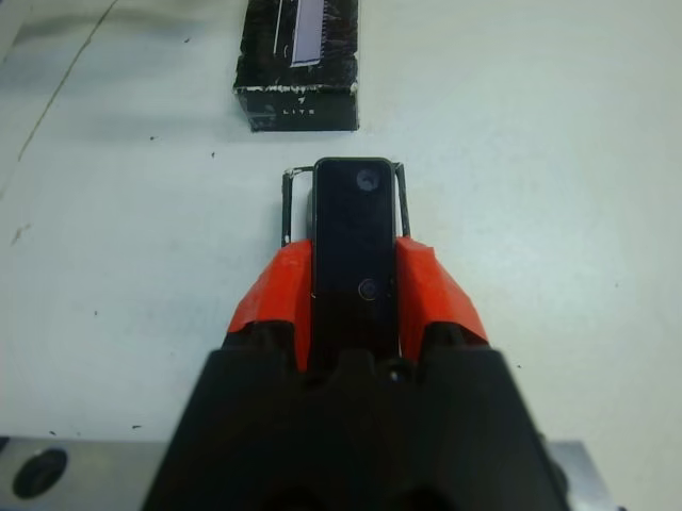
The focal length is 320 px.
> Range to pixel (310, 141)?
0.156 m.
> Distance of pixel (376, 251) from camera < 0.3 m?
Yes.
> Measure the straight-line distance from pixel (618, 134) to pixel (456, 318).
0.152 m.
> Give me the direct distance from pixel (48, 234) to pixel (310, 141).
0.131 m.
> how far away is pixel (369, 311) from the camera in this shot
0.106 m.
